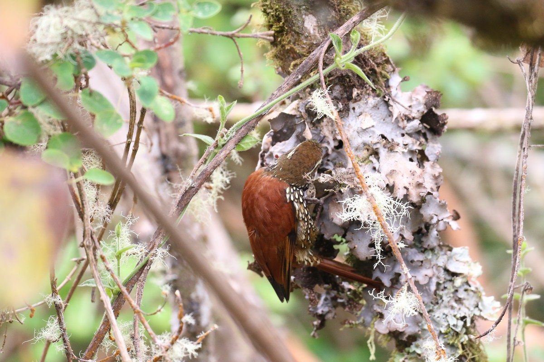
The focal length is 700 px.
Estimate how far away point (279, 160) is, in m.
0.412
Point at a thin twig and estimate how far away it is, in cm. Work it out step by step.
Location: (225, 33)
Edges: (153, 26), (272, 35)
Apparent span = √((272 - 153)² + (35 - 26)²) = 119 px
Physical span ≈ 6.8 cm
Depth = focal length · physical span / apparent span = 700 · 6.8 / 119 = 40.0 cm
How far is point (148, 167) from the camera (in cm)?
53.9
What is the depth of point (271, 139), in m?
0.416
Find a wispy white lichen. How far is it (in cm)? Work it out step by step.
Location: (368, 215)
Edges: (366, 177), (382, 264)
Apparent span = √((382 - 366)² + (264 - 177)²) = 88 px
Physical span ≈ 4.6 cm
Depth = focal length · physical span / apparent span = 700 · 4.6 / 88 = 36.6 cm
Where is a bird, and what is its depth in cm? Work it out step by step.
Location: (287, 219)
Edges: (277, 159), (287, 301)
Apparent span = √((287 - 277)² + (301 - 159)²) = 142 px
Physical span ≈ 8.5 cm
Depth = focal length · physical span / apparent span = 700 · 8.5 / 142 = 41.9 cm
